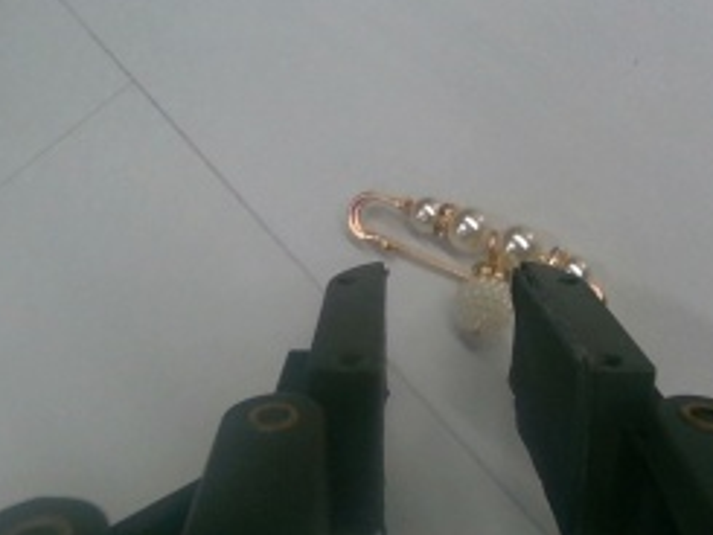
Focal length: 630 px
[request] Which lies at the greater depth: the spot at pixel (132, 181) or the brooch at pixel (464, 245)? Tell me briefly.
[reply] Looks like the spot at pixel (132, 181).
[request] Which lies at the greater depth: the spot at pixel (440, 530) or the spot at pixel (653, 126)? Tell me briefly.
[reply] Looks like the spot at pixel (653, 126).
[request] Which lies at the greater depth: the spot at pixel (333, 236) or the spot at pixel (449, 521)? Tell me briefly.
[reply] Looks like the spot at pixel (333, 236).
